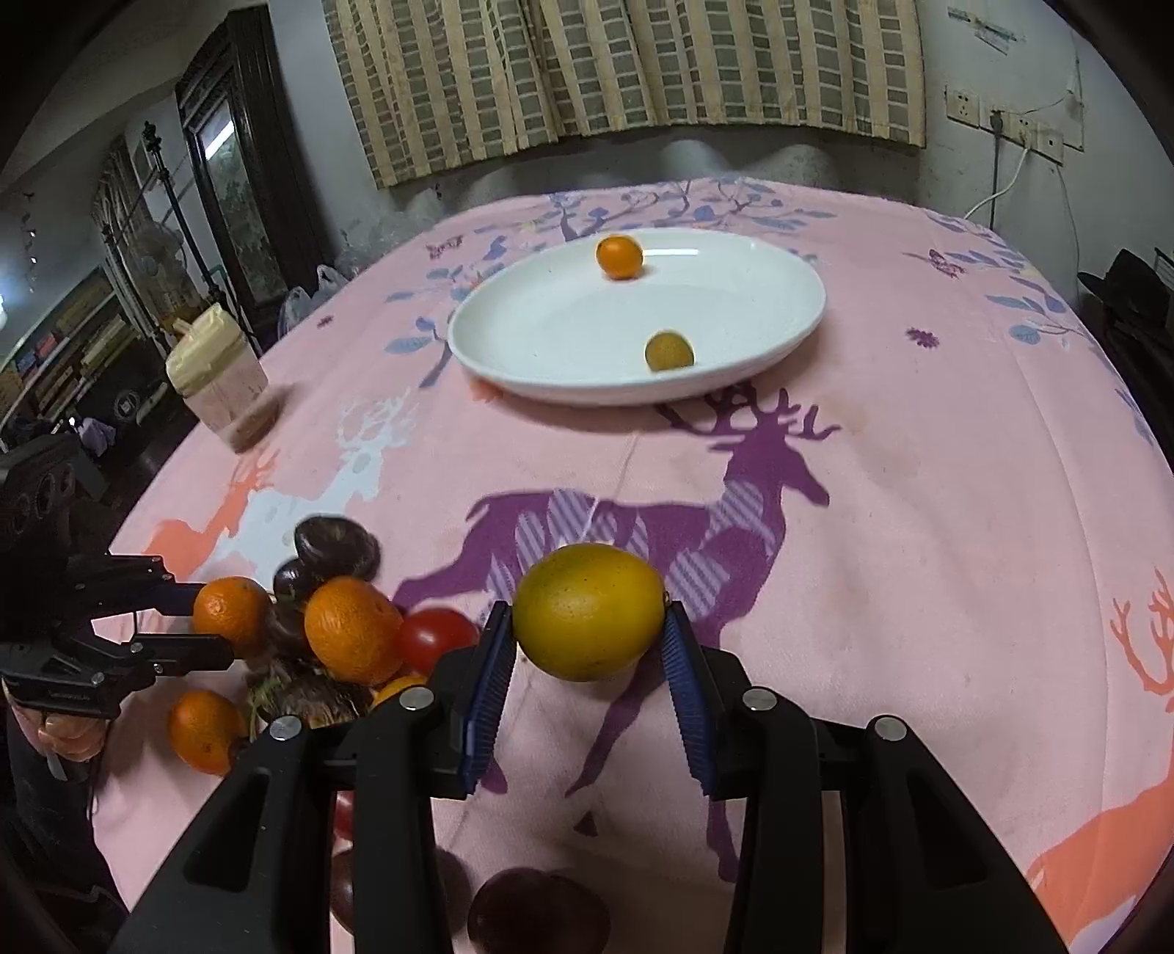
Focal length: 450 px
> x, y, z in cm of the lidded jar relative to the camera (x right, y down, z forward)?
(-30.8, -9.2, 27.7)
